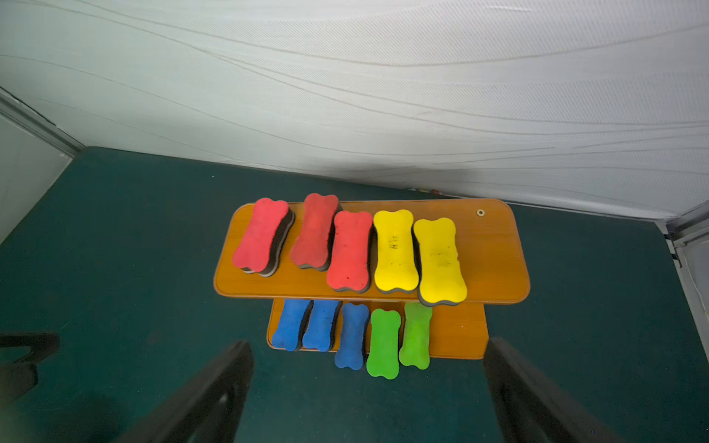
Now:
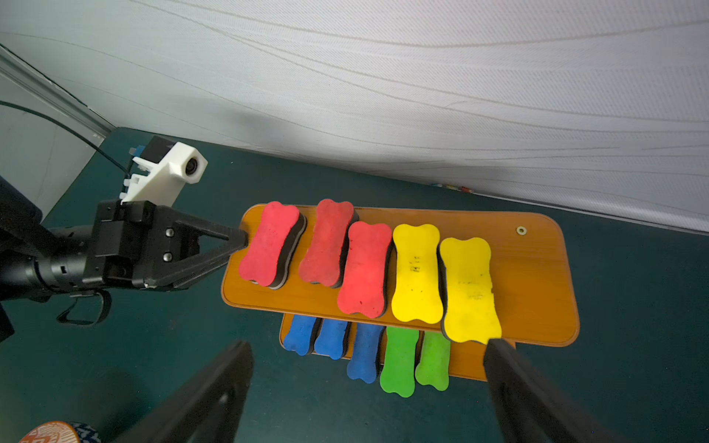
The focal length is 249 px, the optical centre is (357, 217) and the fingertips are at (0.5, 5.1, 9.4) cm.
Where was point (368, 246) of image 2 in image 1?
[352, 230]
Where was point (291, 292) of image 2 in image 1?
[283, 279]
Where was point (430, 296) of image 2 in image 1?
[407, 268]
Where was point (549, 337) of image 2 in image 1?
[506, 296]
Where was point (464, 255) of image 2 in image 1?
[434, 232]
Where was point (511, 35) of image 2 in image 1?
[461, 56]
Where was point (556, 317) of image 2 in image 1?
[511, 279]
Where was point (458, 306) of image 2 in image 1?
[430, 273]
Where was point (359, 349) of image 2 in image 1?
[346, 339]
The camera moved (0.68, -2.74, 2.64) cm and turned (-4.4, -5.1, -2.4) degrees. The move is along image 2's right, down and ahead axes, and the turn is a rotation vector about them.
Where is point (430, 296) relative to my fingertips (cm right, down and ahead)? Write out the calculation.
Same point in image 1: (407, 268)
Lens distortion: small
Corrected for the turn = (407, 268) rotated by (4.4, 5.1, 2.4) degrees = (428, 252)
Shift in y = 252 − 296 = -44 px
Pixels from centre = 252 − 217 = 35 px
Depth = (focal length × move down − pixels from centre × move ahead) ÷ shift = (249 × (-2.74) − 35 × 2.64) ÷ (-44) = (-682.26 − 92.4) ÷ (-44) = -774.66 ÷ (-44) = 17.6 cm
Right of the camera ≈ 5.1 cm
Down from the camera ≈ 5.2 cm
Offset = (right, down, depth) − fingertips = (5.1, 5.2, 17.6) − (0.5, 5.1, 9.4) = (4.6, 0.1, 8.2) cm
Is that point where the fingertips would close? no
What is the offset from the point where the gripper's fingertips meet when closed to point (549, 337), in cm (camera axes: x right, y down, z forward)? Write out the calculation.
Same point in image 1: (506, 296)
Lens distortion: small
Corrected for the turn = (506, 296) rotated by (4.4, 5.1, 2.4) degrees = (531, 286)
Shift in y = 286 − 337 = -51 px
Pixels from centre = 286 − 217 = 69 px
Depth = (focal length × move down − pixels from centre × move ahead) ÷ shift = (249 × (-2.74) − 69 × 2.64) ÷ (-51) = (-682.26 − 182.16) ÷ (-51) = -864.42 ÷ (-51) = 16.9 cm
Right of the camera ≈ 13.0 cm
Down from the camera ≈ 7.7 cm
Offset = (right, down, depth) − fingertips = (13.0, 7.7, 16.9) − (0.5, 5.1, 9.4) = (12.5, 2.6, 7.5) cm
Is that point where the fingertips would close? no
